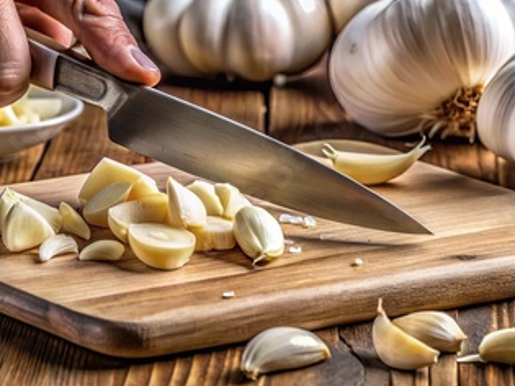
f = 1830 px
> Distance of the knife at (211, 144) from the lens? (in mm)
749 mm
